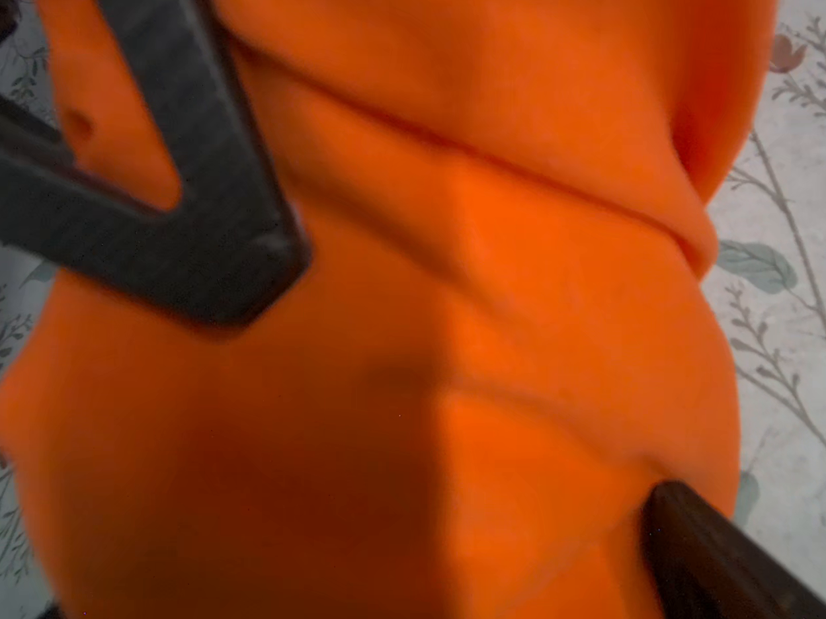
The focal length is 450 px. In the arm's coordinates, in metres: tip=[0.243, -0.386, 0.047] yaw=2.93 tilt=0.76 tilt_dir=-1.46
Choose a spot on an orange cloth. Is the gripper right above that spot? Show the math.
Orange cloth: at (547, 174)
Spot straight below the gripper: (467, 469)
Offset right in the image ≈ 0.029 m
Offset up in the image ≈ 0.050 m
Image right, in the arm's axes = (cos(yaw), sin(yaw)) = (cos(2.93), sin(2.93)) = (-0.978, 0.210)
Image up, in the arm's axes = (-sin(yaw), cos(yaw)) = (-0.210, -0.978)
Move = offset right · image right + offset up · image up = 0.029 · (-0.978, 0.210) + 0.050 · (-0.210, -0.978) = (-0.039, -0.043) m
Goal = tip + move = (0.243, -0.386) + (-0.039, -0.043) = (0.204, -0.429) m
Length of the move = √((-0.039)² + (-0.043)²) = 0.058 m
Lined up (within 0.02 m)? 0.058 ≥ 0.02, so no
